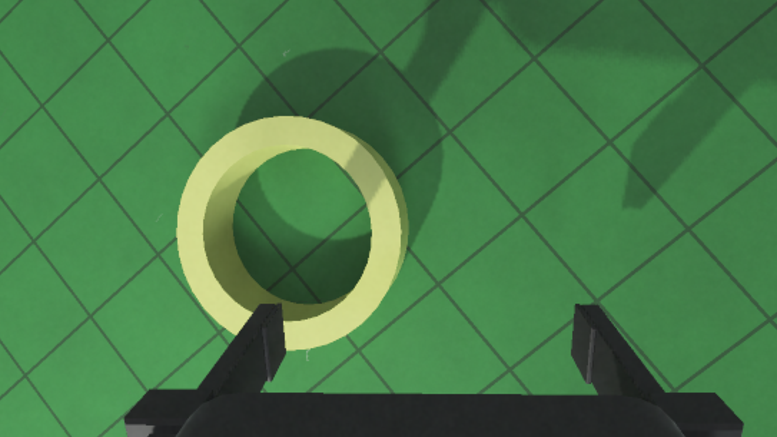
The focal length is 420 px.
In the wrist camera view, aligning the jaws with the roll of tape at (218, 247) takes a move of 9.7 cm left and 1.3 cm up.
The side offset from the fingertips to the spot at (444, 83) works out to 0.8 cm right.
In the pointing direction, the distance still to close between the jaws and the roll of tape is 4.3 cm.
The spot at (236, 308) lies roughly 8.8 cm from the fingertips.
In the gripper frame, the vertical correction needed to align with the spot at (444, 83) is 8.6 cm up.
